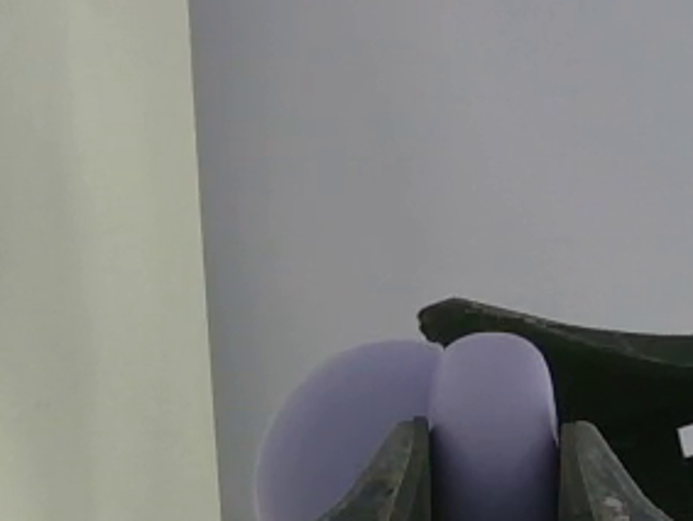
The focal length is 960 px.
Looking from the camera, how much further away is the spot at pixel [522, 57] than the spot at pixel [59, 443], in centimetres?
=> The spot at pixel [522, 57] is farther by 26.8 cm.
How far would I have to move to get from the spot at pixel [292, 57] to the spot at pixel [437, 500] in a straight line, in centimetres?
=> Best guess: 65.8 cm.
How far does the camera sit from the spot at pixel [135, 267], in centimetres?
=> 58.6 cm.
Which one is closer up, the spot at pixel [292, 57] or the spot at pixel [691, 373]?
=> It looks like the spot at pixel [691, 373] is nearer.
